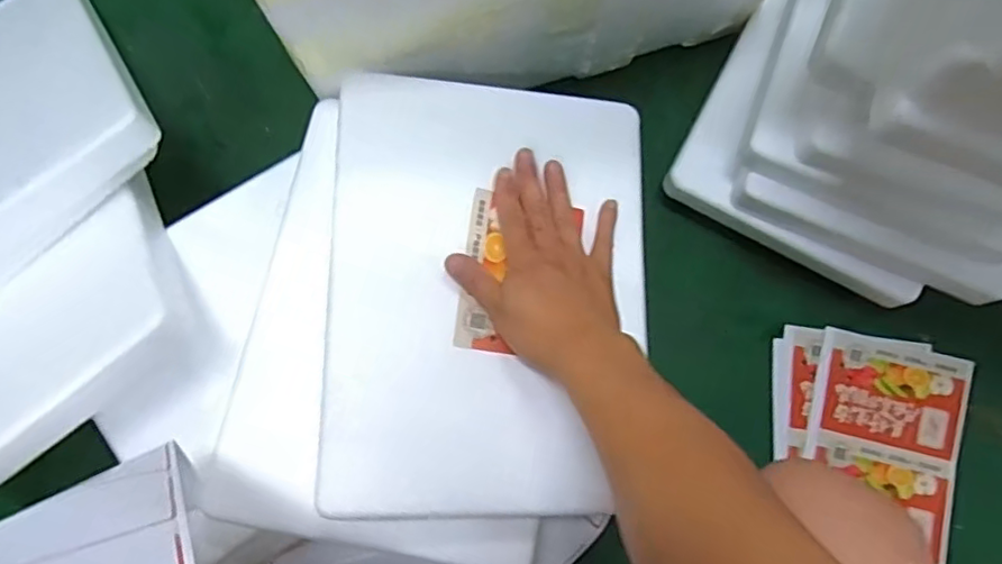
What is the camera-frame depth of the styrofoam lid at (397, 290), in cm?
53.7
